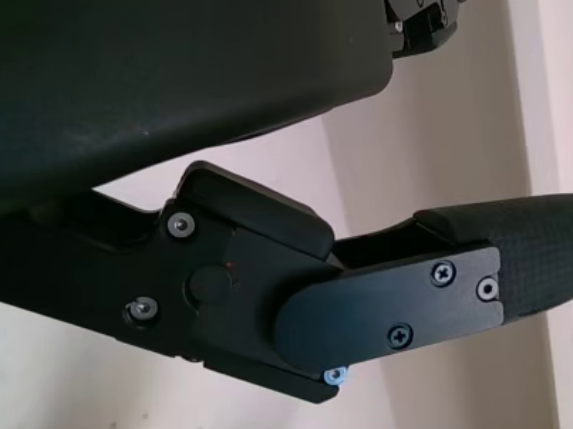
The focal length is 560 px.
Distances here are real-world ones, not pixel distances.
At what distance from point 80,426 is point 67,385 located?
2.0 centimetres

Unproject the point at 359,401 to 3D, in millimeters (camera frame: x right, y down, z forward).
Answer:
(87, 222, 658)

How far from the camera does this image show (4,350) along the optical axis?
222mm

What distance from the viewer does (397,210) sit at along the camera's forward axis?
2.093 feet

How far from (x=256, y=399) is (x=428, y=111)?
34.5cm

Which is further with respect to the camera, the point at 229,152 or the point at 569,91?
the point at 569,91

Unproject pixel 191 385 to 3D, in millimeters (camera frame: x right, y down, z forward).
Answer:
(-56, 102, 339)

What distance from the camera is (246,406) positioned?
398 millimetres

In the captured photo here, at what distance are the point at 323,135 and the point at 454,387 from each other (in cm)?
36.7

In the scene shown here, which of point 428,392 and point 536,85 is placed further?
point 428,392

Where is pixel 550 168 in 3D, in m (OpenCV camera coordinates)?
(0.271, -0.048, 0.546)

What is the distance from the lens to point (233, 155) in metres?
0.445

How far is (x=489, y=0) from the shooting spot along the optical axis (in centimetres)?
51.9

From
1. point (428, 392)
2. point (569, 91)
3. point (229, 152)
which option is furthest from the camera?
point (428, 392)

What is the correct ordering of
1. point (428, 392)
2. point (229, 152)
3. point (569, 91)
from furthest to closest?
point (428, 392)
point (569, 91)
point (229, 152)

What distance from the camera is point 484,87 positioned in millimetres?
554

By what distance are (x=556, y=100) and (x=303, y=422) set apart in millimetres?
405

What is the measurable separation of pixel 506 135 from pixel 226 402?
391 millimetres

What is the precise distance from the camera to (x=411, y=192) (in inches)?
24.56

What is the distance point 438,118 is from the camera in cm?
58.2

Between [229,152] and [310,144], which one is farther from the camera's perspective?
[310,144]

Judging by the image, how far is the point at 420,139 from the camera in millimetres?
597

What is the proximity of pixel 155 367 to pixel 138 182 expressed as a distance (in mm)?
103
